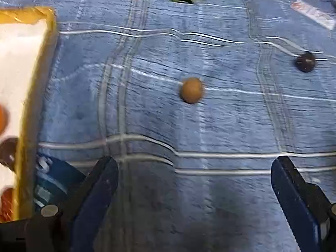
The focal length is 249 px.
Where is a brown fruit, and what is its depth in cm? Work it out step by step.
Location: (191, 90)
Edge pixels: (192, 77), (192, 103)
Apparent span = 103 - 77 = 26 px
Physical span ≈ 2.3 cm
Depth = focal length * physical span / apparent span = 249 * 2.3 / 26 = 22.0 cm
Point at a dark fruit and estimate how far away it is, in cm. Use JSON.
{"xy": [306, 62], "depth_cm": 27.0}
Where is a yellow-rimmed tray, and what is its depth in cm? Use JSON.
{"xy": [39, 80], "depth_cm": 17.4}
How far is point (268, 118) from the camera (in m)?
0.223
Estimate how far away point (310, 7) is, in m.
0.419
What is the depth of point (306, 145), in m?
0.209
